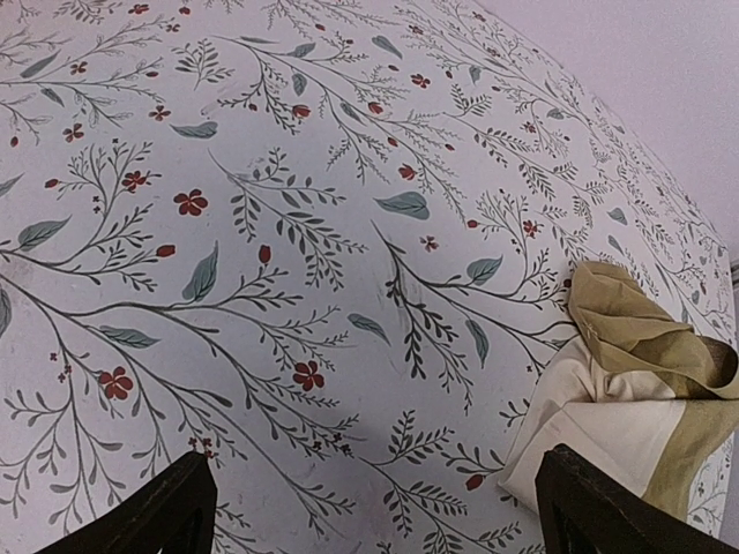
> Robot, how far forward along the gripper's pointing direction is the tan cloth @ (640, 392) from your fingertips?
The tan cloth @ (640, 392): 8.9 centimeters.
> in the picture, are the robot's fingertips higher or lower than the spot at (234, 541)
In the picture, the robot's fingertips appear higher than the spot at (234, 541).
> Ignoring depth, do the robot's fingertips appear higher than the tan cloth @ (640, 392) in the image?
No.
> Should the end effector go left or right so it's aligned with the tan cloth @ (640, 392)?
Right, that's it.
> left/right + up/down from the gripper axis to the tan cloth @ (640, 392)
The gripper should go 17.1 centimeters right and 6.9 centimeters down.
